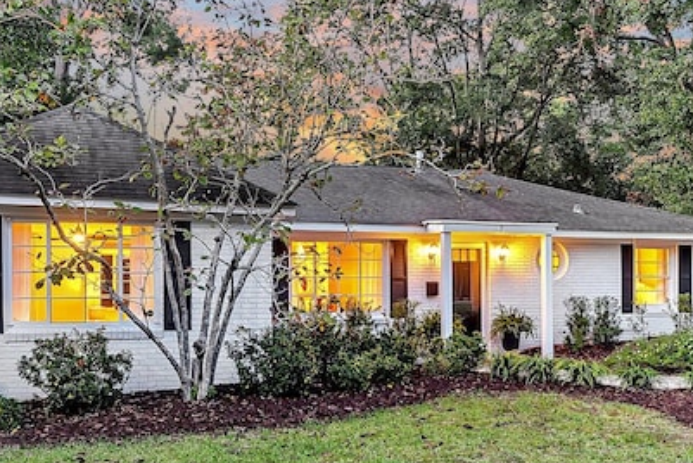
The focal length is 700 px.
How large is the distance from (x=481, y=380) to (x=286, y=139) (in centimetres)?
459

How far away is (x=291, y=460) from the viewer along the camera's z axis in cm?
618

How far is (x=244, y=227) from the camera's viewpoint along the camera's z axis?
10.2 metres

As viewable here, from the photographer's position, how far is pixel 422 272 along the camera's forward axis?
1369cm

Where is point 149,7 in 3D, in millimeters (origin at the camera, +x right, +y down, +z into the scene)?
(-2432, -2746, 8741)

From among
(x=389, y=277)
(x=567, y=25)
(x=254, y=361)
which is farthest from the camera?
(x=567, y=25)

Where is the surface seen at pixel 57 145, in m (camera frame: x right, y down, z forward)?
(-3.06, -0.90, 7.38)

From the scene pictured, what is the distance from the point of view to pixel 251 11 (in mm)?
9142

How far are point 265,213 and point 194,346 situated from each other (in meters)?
2.10

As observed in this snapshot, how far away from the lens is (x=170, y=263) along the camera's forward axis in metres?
9.08

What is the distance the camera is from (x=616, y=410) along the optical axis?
8.47 meters

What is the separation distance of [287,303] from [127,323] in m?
2.49

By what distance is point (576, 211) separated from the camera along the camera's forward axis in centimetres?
1530

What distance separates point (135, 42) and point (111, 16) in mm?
382

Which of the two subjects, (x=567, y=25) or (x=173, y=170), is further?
(x=567, y=25)

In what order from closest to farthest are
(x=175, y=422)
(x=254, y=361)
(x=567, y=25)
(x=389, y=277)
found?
(x=175, y=422)
(x=254, y=361)
(x=389, y=277)
(x=567, y=25)

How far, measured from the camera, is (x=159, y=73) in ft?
28.9

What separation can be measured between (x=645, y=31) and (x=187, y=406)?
1858 centimetres

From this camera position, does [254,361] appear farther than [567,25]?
No

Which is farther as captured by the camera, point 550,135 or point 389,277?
point 550,135

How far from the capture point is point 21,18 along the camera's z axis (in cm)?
789

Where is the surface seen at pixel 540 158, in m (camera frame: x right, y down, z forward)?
(7.05, -2.65, 26.27)

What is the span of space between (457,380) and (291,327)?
2.64 meters
